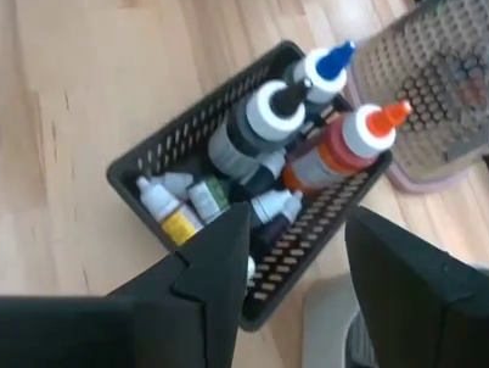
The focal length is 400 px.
how far left or right do the fingers have to go to be in line with the orange-capped bottle at column 352, row 143
[inches]

right by 1.4

Looking down the gripper's axis, how far ahead of the tips is the orange-capped bottle at column 352, row 143? [inches] Just the number.

4.5

distance gripper fingertips→the blue-capped bottle at column 327, row 63? [inches] Just the number.

4.8

